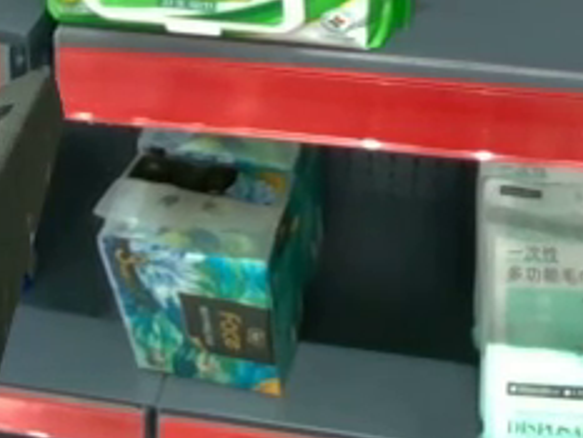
distance from camera to the teal box seen at (208, 266) ... 59 cm
the spot at (98, 51) depth ... 42 cm
point-to-point distance the spot at (286, 53)–the teal box seen at (208, 266) ... 22 cm
distant one of the spot at (549, 269), the spot at (286, 53) ... the spot at (549, 269)
depth order the spot at (506, 341) vs the spot at (376, 11) - farther ... the spot at (506, 341)
